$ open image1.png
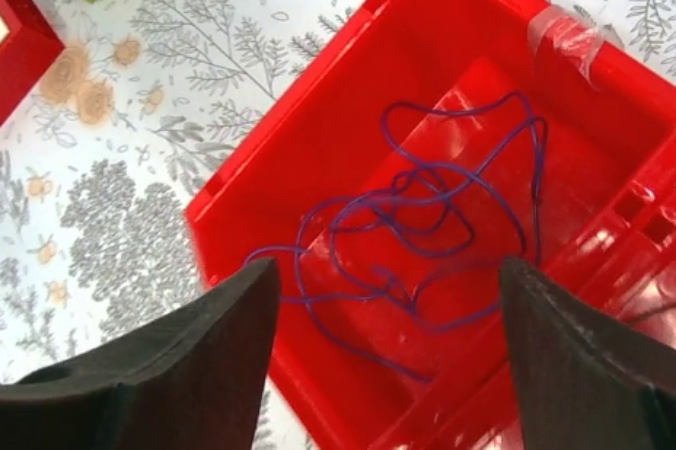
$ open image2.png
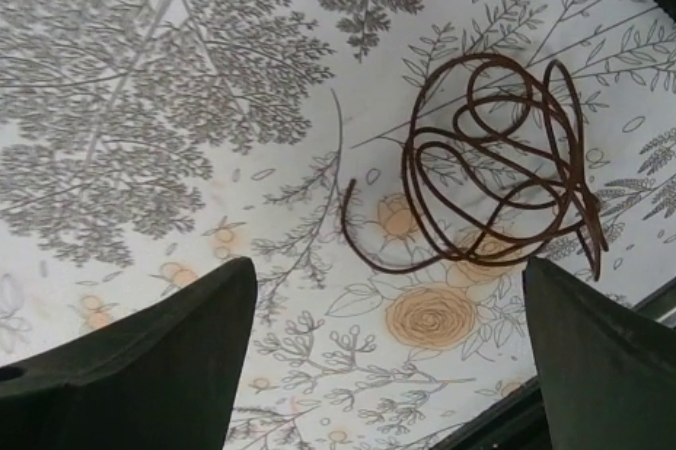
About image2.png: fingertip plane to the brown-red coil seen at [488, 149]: 6 cm.
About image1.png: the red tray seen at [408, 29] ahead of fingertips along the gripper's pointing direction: 11 cm.
